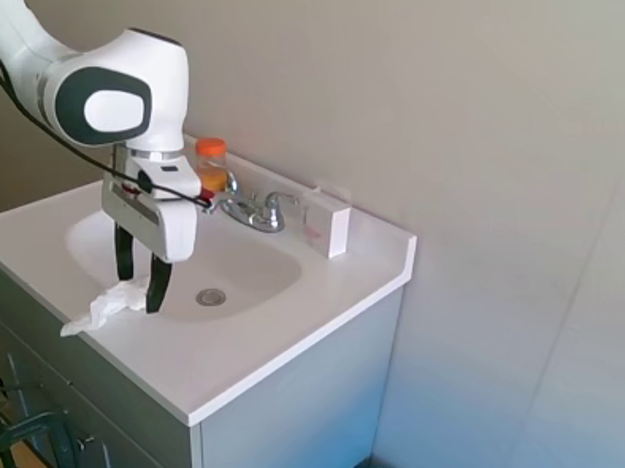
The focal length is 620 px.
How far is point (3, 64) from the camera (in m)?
0.722
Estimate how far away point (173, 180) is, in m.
0.747
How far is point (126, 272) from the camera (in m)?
0.904
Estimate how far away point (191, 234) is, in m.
0.773
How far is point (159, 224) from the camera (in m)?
0.770
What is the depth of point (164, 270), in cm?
82.2
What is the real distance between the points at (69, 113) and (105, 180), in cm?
20.8
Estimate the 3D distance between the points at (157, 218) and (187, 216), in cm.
4.1
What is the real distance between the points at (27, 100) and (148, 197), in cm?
17.3
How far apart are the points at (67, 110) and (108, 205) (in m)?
0.223
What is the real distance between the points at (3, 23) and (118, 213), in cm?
26.5
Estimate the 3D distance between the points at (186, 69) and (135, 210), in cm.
18.9
